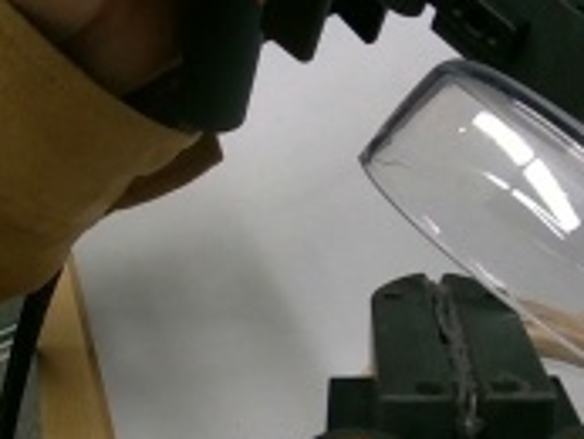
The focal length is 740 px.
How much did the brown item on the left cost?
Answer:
I can't tell its price from the photo.
Less than 60 centimetres between the lens and the spot at 251,359? (Y/N)
Answer:
Y
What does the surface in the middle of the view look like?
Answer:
It is a plain, light grey or whitish surface.
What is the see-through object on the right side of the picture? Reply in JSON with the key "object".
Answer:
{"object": "clear glass or plastic container"}
Let me know the depth of the spot at 237,119. No need to be exact. Write numbers in words.
Answer:
Twenty-six centimetres
If you measured straight from the spot at 65,211 to the point at 572,234 with a ruler, what would you get? No need to be exact. Write numbers in words.
Answer:
Nineteen centimetres
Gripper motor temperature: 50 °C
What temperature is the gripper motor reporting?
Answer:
The gripper motor is reporting 50 °C.
Guess how far the point at 572,234 is from the lens. No need to be exact. Write numbers in words.
Answer:
Eleven centimetres
